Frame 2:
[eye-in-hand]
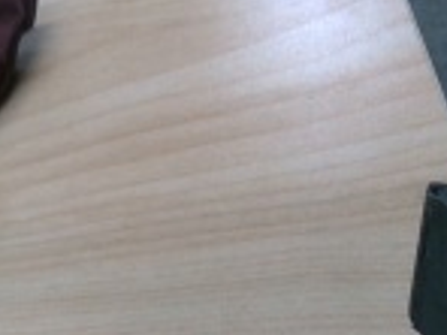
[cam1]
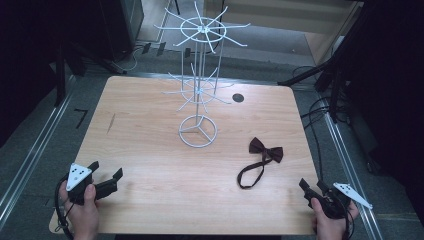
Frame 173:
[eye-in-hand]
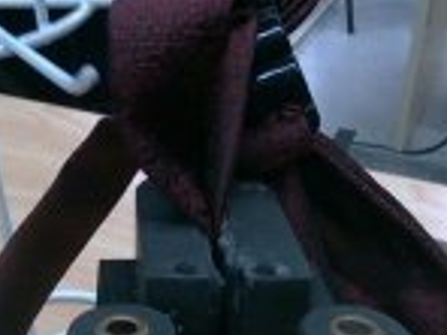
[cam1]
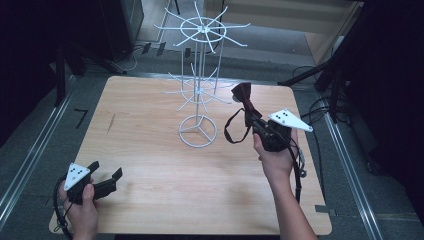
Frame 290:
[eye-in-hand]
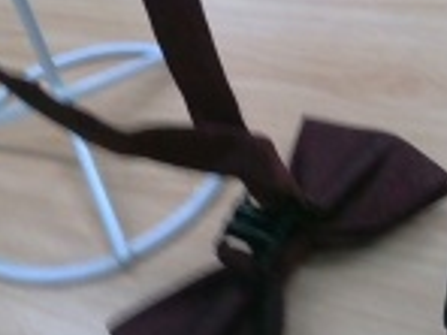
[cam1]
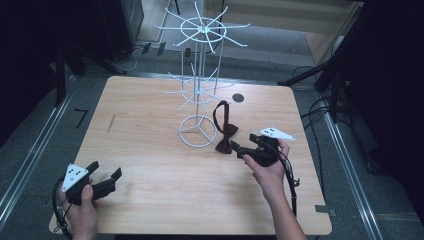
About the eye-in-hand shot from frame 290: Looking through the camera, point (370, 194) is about 227mm away.
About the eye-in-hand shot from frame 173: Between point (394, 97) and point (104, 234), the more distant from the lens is point (394, 97).
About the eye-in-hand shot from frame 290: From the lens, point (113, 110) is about 296mm away.
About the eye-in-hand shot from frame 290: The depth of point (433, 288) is 213mm.
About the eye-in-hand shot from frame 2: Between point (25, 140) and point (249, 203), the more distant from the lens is point (25, 140).
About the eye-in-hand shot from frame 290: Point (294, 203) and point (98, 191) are 78mm apart.
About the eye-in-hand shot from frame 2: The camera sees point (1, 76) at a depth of 189mm.
